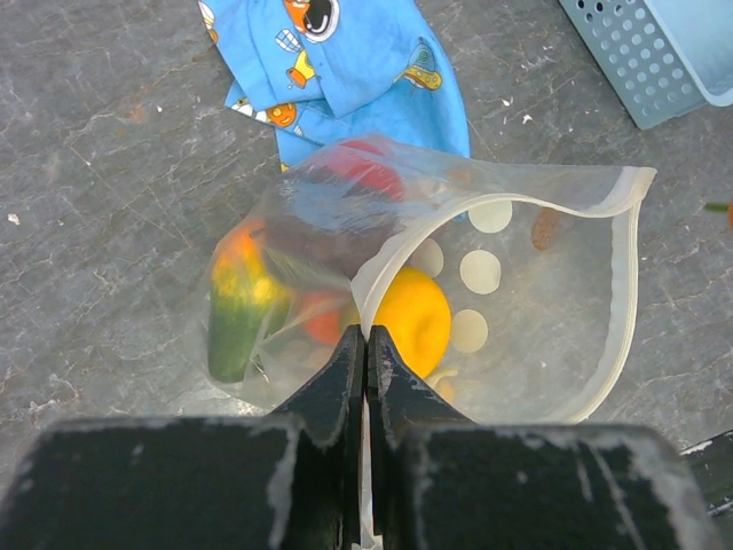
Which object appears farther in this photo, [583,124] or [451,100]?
[583,124]

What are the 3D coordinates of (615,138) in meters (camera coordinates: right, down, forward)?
(0.239, -0.135, 0.438)

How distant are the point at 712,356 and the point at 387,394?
0.489m

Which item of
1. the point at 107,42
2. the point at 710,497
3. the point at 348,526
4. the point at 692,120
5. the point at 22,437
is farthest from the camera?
the point at 692,120

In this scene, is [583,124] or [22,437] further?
[583,124]

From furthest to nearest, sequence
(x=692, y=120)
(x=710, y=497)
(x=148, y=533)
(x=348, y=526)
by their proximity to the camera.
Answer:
(x=692, y=120), (x=710, y=497), (x=348, y=526), (x=148, y=533)

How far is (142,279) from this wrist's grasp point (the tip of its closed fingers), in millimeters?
284

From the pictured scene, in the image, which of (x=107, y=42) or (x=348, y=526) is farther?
(x=107, y=42)

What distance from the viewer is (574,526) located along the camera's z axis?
2.9 cm

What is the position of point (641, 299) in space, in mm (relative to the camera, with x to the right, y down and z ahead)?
(261, 25, 431)

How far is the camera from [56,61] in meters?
0.364

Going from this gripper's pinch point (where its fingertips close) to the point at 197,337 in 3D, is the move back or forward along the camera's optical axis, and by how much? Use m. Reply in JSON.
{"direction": "forward", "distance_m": 0.218}

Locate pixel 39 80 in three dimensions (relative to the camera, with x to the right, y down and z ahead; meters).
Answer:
(-0.273, -0.158, 0.361)

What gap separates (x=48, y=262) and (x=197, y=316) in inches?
4.87

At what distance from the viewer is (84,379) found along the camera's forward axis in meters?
0.352

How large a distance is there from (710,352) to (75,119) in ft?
2.033

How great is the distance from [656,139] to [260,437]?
52.7cm

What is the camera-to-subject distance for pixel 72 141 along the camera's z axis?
362 mm

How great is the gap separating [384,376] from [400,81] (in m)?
0.352

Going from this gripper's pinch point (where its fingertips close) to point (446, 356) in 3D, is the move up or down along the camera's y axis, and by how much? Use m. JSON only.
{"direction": "down", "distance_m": 0.031}

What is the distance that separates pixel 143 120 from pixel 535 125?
13.85 inches

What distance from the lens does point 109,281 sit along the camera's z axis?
0.359 m

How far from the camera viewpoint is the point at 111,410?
0.353 meters

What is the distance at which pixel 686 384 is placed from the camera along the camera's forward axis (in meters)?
0.432

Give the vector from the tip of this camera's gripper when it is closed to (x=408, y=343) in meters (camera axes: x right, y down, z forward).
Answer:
(0.023, 0.022, 0.117)

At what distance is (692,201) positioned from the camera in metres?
0.447

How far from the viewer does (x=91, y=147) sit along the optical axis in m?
0.364
